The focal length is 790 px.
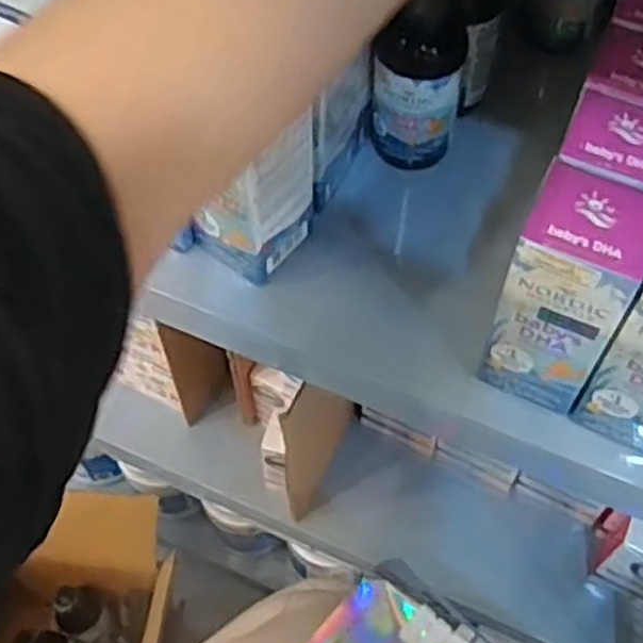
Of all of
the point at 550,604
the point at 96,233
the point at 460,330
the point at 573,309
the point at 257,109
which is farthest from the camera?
the point at 550,604

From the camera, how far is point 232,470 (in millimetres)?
709

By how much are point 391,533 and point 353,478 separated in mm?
55

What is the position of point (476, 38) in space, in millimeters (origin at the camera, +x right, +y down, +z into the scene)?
(86, -157, 427)

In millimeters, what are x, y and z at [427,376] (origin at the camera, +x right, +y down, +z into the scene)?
(55, 28, 410)

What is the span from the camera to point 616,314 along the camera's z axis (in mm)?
300

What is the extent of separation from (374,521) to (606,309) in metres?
0.422

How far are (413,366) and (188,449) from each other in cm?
36.0

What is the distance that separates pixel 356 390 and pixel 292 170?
0.388ft

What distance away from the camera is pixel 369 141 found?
0.460m

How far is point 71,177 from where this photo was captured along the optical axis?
0.214 meters

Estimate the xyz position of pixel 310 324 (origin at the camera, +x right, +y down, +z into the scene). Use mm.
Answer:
(-5, 1, 411)

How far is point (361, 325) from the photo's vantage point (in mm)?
411

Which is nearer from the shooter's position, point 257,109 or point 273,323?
point 257,109

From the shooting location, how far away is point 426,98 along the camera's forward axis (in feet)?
1.329

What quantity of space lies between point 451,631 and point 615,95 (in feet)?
1.062

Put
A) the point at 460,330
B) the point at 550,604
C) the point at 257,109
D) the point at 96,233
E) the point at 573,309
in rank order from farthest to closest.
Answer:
the point at 550,604, the point at 460,330, the point at 573,309, the point at 257,109, the point at 96,233

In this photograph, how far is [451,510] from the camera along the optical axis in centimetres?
69.1

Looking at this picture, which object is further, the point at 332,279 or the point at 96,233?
the point at 332,279

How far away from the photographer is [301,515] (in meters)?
0.670

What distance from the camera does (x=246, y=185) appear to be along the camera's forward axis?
350 mm

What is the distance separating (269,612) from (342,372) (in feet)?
0.704

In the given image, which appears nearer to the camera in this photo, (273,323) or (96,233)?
(96,233)
